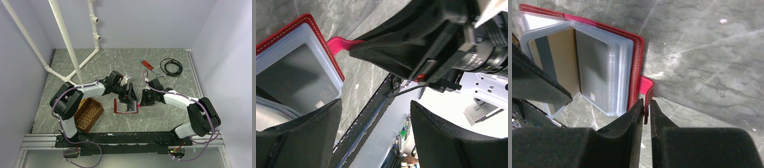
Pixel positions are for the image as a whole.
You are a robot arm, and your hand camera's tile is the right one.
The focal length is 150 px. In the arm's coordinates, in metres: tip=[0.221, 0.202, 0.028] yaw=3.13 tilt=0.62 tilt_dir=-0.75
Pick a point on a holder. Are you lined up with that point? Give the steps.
Holder: at (637, 59)
Spot straight below the gripper: (654, 94)
Error right in the picture ≈ -0.017 m
Error up in the picture ≈ 0.038 m
Picture right, in the arm's axes = (cos(yaw), sin(yaw)) = (cos(3.13), sin(3.13)) = (-1.000, 0.012)
Picture up, in the arm's axes = (-sin(yaw), cos(yaw)) = (-0.012, -1.000)
Move = error right × picture right + error up × picture up = -0.017 × (-1.000, 0.012) + 0.038 × (-0.012, -1.000) = (0.017, -0.038) m
Goal = tip + move = (0.221, 0.202) + (0.017, -0.038) = (0.238, 0.164) m
Length of the move = √(0.017² + (-0.038)²) = 0.042 m
Lined up (within 0.02 m)? 0.042 ≥ 0.02, so no
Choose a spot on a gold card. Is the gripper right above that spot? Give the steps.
Gold card: at (562, 59)
Spot straight below the gripper: (654, 94)
Error right in the picture ≈ -0.092 m
Error up in the picture ≈ 0.035 m
Picture right, in the arm's axes = (cos(yaw), sin(yaw)) = (cos(3.13), sin(3.13)) = (-1.000, 0.012)
Picture up, in the arm's axes = (-sin(yaw), cos(yaw)) = (-0.012, -1.000)
Move = error right × picture right + error up × picture up = -0.092 × (-1.000, 0.012) + 0.035 × (-0.012, -1.000) = (0.092, -0.036) m
Goal = tip + move = (0.221, 0.202) + (0.092, -0.036) = (0.313, 0.166) m
Length of the move = √(0.092² + (-0.036)²) = 0.099 m
Lined up (within 0.02 m)? 0.099 ≥ 0.02, so no
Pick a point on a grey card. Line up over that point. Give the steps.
Grey card: at (592, 68)
Spot straight below the gripper: (654, 94)
Error right in the picture ≈ -0.065 m
Error up in the picture ≈ 0.025 m
Picture right, in the arm's axes = (cos(yaw), sin(yaw)) = (cos(3.13), sin(3.13)) = (-1.000, 0.012)
Picture up, in the arm's axes = (-sin(yaw), cos(yaw)) = (-0.012, -1.000)
Move = error right × picture right + error up × picture up = -0.065 × (-1.000, 0.012) + 0.025 × (-0.012, -1.000) = (0.065, -0.026) m
Goal = tip + move = (0.221, 0.202) + (0.065, -0.026) = (0.286, 0.176) m
Length of the move = √(0.065² + (-0.026)²) = 0.070 m
Lined up already (within 0.02 m)? 0.070 ≥ 0.02, so no
